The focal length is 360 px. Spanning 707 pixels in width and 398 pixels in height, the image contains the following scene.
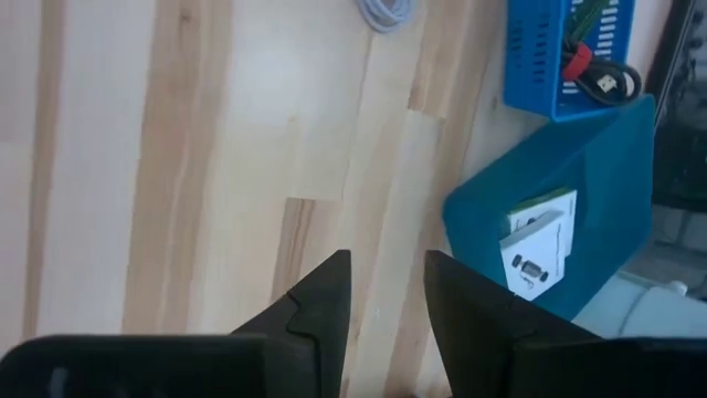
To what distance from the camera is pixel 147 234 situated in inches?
8.16

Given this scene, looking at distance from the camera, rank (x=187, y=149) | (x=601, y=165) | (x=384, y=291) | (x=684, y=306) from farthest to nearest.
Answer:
1. (x=601, y=165)
2. (x=684, y=306)
3. (x=384, y=291)
4. (x=187, y=149)

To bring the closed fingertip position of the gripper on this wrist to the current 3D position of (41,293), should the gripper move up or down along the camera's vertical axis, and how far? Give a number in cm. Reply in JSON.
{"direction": "down", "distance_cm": 3.0}

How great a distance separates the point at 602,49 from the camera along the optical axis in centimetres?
33.9

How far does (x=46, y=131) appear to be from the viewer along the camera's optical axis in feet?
0.568

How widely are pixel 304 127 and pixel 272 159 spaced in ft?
0.102

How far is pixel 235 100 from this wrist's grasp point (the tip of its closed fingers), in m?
0.157

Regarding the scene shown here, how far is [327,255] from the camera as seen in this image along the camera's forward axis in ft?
0.908

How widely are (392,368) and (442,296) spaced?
293 millimetres

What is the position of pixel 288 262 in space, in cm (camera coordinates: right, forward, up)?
(-4.8, 26.0, -4.4)

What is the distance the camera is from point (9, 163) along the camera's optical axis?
6.66 inches

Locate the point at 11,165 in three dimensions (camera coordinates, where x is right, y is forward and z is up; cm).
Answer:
(-16.4, 16.9, 1.8)

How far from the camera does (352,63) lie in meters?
0.251

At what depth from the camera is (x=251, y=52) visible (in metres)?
0.214

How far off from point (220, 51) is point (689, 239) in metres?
3.251

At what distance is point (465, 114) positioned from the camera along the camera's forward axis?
0.320 meters

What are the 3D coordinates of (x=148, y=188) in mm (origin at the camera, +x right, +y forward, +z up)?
(-117, 202, 8)

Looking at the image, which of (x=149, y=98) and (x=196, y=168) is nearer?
(x=149, y=98)

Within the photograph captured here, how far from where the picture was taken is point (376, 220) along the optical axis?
294 mm

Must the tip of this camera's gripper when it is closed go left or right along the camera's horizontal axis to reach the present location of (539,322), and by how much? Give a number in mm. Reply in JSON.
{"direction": "right", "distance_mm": 22}

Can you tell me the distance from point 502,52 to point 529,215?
0.166m

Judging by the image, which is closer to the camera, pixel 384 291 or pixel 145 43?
pixel 145 43

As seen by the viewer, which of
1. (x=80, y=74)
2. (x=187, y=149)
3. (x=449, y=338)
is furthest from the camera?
(x=187, y=149)

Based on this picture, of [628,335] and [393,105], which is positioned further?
[628,335]

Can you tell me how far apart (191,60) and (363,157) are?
13.2 centimetres

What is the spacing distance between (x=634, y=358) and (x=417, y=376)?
374mm

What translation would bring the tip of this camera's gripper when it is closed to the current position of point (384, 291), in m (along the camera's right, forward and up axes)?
(0.016, 0.208, -0.061)
